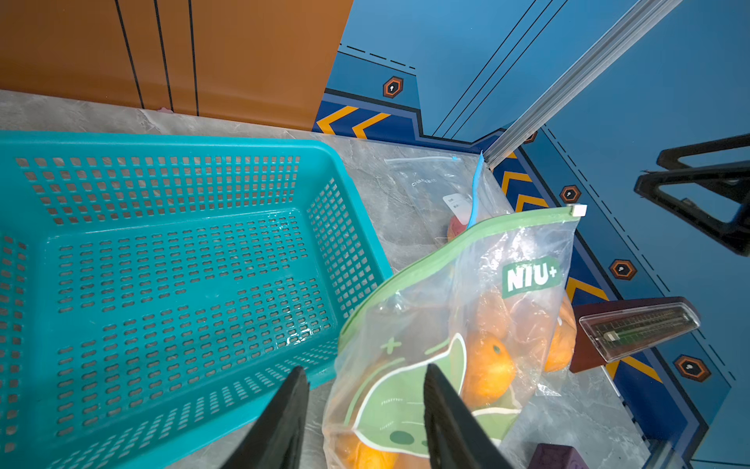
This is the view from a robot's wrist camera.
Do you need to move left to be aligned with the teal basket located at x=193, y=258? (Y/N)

Y

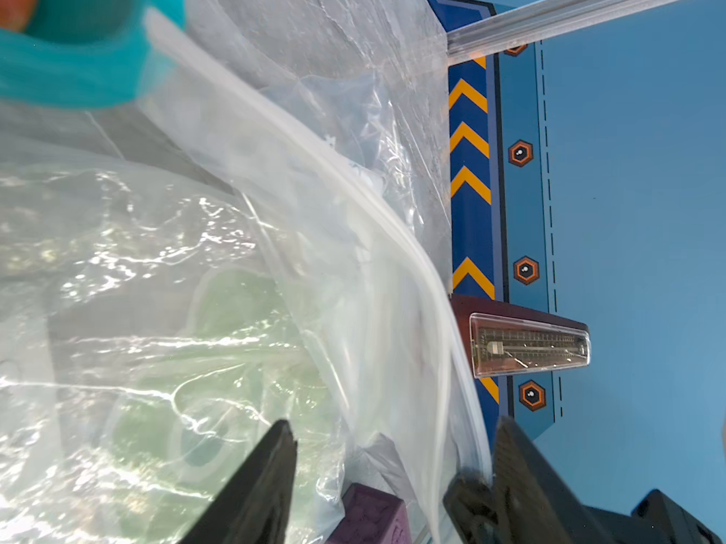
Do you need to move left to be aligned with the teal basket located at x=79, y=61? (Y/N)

Y

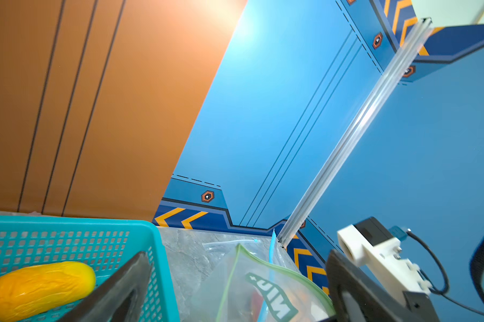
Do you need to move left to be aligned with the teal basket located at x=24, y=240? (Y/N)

Y

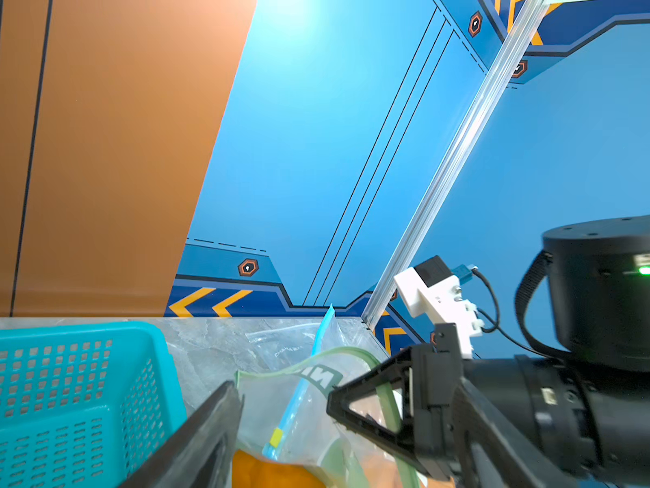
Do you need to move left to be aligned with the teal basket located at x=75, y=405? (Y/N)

Y

